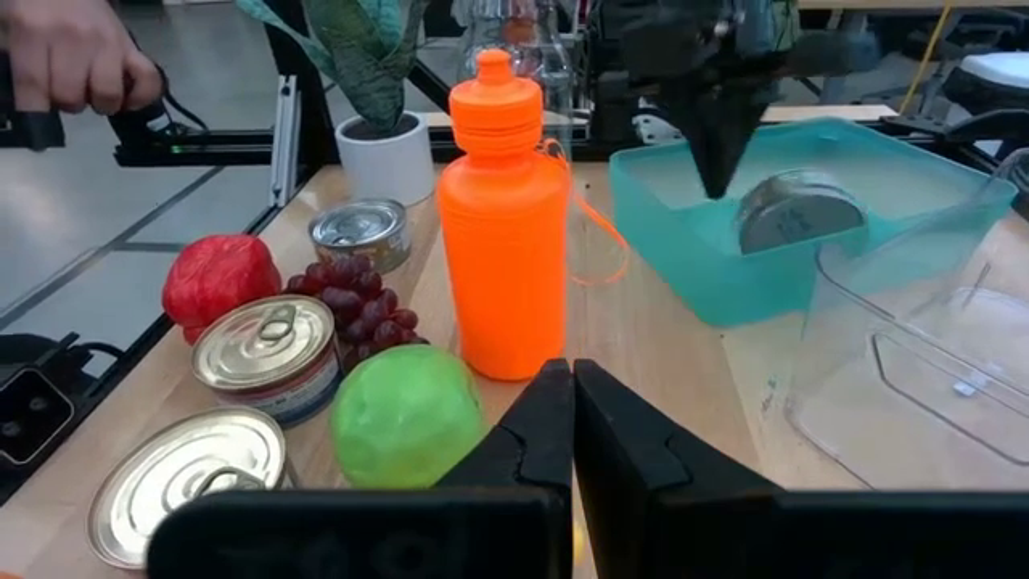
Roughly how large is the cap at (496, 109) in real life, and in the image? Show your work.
Real size ≈ 4.9 cm
Opposite edges: (496, 49), (496, 151)
Size in the image = 151 − 49 = 102 px
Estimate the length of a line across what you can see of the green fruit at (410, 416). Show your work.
Real size ≈ 6.9 cm
Opposite edges: (333, 436), (477, 400)
Size in the image = √((477 − 333)² + (436 − 400)²) = 148 px
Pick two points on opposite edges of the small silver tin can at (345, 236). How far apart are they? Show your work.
Real size ≈ 8.0 cm
Opposite edges: (311, 236), (407, 236)
Size in the image = 407 − 311 = 96 px
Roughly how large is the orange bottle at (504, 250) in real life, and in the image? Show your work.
Real size ≈ 19.2 cm
Opposite edges: (504, 52), (504, 378)
Size in the image = 378 − 52 = 326 px
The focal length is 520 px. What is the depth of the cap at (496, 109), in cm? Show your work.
Depth = focal length × real size / size in the image = 520 × 4.9 / 102 = 25.0 cm
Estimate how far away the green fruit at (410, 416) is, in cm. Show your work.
Depth = focal length × real size / size in the image = 520 × 6.9 / 148 = 24.2 cm
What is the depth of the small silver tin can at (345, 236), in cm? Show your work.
Depth = focal length × real size / size in the image = 520 × 8.0 / 96 = 43.3 cm
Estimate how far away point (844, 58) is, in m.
0.281
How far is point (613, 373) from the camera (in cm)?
34.4
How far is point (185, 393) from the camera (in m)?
0.350
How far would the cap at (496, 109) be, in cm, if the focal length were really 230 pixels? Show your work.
Depth = focal length × real size / size in the image = 230 × 4.9 / 102 = 11.0 cm
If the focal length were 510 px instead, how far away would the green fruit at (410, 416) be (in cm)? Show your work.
Depth = focal length × real size / size in the image = 510 × 6.9 / 148 = 23.8 cm
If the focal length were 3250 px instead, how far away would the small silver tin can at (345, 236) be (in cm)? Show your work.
Depth = focal length × real size / size in the image = 3250 × 8.0 / 96 = 270.8 cm
